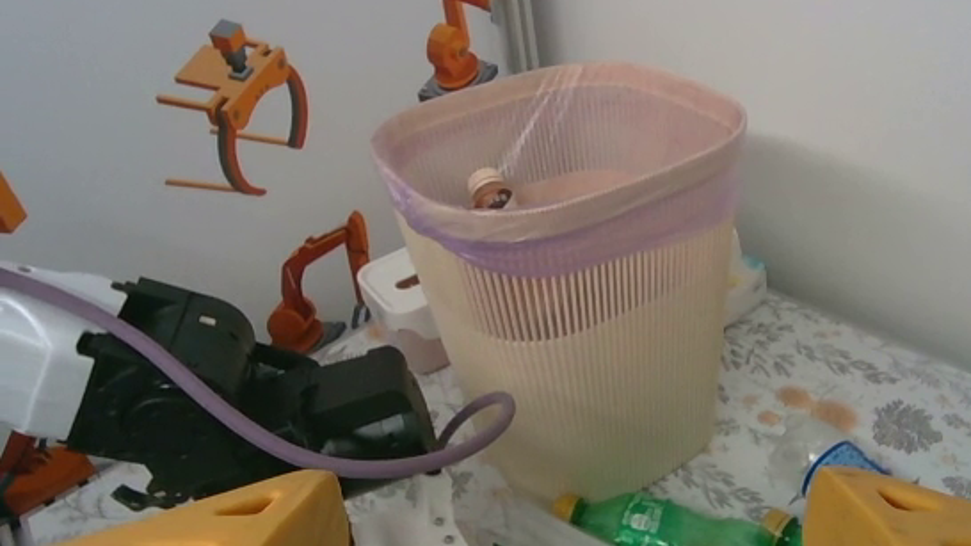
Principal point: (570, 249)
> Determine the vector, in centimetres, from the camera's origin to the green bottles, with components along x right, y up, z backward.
(9.3, -20.2, -49.1)
